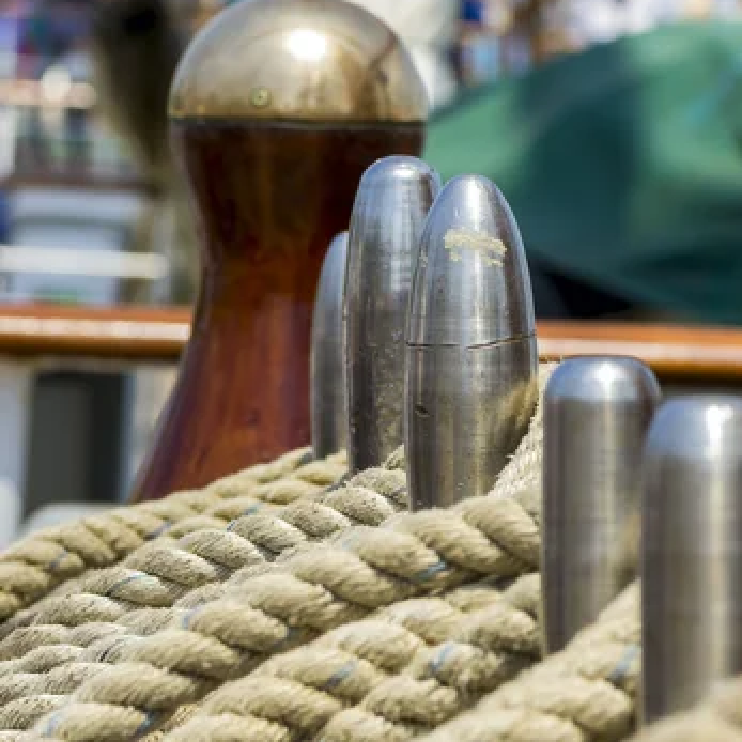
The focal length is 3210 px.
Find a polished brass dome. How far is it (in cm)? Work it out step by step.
Location: (298, 67)
Edges: (180, 63), (415, 69)
Size in the image = sqrt((415 - 180)^2 + (69 - 63)^2) = 235 px
Real size: about 13.0 cm
Distance = focal length * real size / size in the image = 3210 * 13.0 / 235 = 177.6 cm
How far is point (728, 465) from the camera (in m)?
1.186
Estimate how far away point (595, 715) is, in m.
1.201
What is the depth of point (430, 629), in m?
1.300
